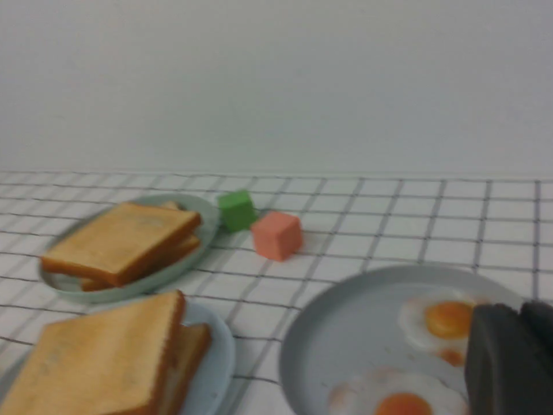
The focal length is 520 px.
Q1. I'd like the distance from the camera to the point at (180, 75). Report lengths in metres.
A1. 0.669 meters

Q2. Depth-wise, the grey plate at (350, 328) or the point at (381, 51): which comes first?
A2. the grey plate at (350, 328)

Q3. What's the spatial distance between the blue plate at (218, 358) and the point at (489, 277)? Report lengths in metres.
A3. 0.233 meters

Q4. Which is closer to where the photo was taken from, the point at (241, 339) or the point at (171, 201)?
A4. the point at (241, 339)

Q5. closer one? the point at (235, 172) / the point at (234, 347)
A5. the point at (234, 347)

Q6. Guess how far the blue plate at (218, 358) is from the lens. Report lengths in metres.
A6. 0.407 meters

